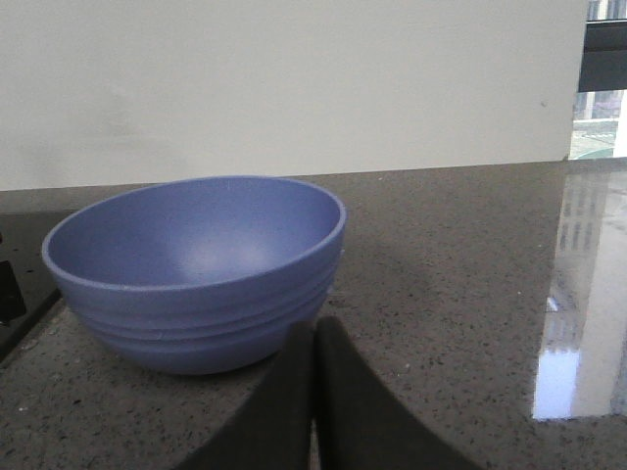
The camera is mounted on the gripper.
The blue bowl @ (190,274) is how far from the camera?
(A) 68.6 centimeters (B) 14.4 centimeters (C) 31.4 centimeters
(C) 31.4 centimeters
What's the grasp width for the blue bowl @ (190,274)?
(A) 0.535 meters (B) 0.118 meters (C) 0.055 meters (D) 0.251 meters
(B) 0.118 meters
